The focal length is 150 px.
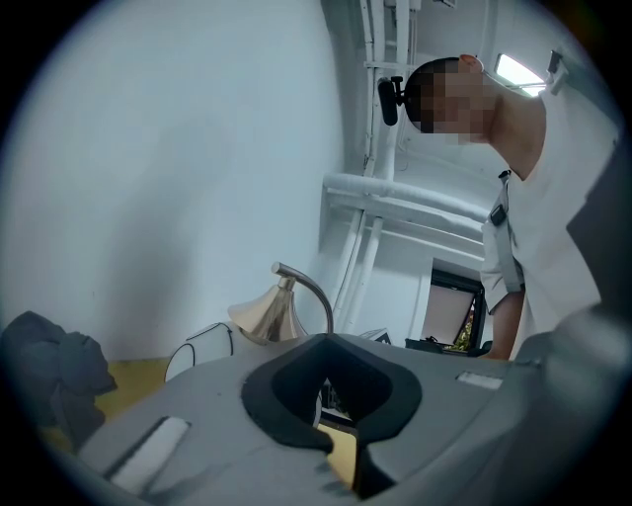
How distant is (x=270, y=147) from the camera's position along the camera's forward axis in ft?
1.736

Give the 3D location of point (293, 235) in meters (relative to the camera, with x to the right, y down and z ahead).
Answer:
(-0.153, -0.114, 0.950)

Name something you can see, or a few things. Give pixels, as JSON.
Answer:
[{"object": "brass cone shade", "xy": [265, 314]}]

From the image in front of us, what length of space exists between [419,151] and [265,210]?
227.1cm

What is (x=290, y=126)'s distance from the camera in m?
0.593

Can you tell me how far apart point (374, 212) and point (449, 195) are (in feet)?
3.646

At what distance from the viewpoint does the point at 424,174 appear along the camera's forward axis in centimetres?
148.0

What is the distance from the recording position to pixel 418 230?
139.1 centimetres

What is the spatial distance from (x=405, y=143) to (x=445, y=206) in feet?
4.522

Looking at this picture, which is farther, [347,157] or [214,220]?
[347,157]

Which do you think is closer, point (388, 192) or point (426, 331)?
point (388, 192)

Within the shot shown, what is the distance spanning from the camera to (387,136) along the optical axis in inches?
48.94

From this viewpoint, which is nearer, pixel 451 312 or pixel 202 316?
pixel 202 316

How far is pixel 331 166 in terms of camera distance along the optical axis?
1231 mm

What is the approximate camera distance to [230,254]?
50.5 cm

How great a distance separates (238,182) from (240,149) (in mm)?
112

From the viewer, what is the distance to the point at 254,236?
1.993 ft

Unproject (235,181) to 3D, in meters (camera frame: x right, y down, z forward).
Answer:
(-0.277, -0.244, 0.439)
